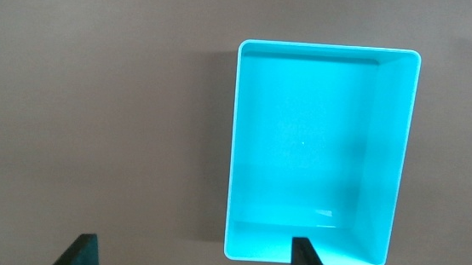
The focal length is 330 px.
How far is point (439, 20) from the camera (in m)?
0.51
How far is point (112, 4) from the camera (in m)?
0.52
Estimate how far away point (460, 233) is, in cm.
57.9
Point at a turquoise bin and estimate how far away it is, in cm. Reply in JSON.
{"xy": [324, 110], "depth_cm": 54.6}
